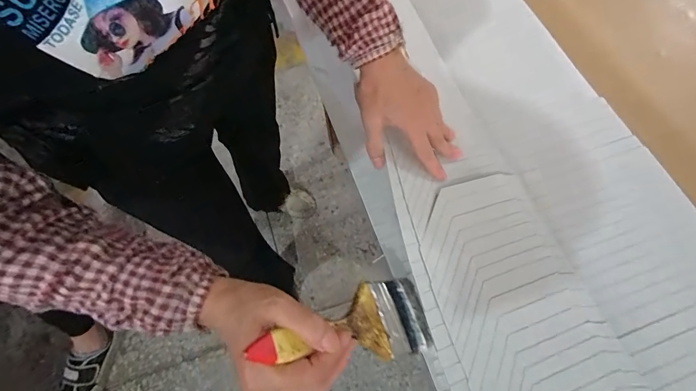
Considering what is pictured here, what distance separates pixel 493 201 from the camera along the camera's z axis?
16.95 inches

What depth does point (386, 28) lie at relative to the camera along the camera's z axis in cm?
35.3

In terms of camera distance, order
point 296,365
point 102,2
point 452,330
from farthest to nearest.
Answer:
1. point 452,330
2. point 296,365
3. point 102,2

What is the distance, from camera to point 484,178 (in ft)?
1.469

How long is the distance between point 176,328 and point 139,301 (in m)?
0.037

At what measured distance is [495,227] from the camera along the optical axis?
412 mm

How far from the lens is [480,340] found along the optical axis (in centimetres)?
35.3

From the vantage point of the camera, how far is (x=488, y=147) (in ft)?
1.557

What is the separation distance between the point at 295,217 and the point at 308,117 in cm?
42.9

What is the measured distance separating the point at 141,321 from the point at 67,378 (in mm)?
997

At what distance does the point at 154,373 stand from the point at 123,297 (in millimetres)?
973

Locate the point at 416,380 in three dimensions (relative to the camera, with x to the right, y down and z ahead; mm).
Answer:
(190, 513, 1013)

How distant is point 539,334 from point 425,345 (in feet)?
0.388

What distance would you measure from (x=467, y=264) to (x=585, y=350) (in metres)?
0.141

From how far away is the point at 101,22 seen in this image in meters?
0.179

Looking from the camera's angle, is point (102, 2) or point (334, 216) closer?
point (102, 2)

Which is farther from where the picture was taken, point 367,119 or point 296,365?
point 367,119

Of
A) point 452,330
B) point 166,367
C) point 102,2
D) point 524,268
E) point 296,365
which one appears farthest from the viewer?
point 166,367

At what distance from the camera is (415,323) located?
35.7cm

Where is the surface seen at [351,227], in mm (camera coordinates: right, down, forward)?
(11, 107, 1232)

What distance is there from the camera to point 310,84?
1516mm

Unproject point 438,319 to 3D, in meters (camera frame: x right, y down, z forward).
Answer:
(0.088, 0.121, 0.354)
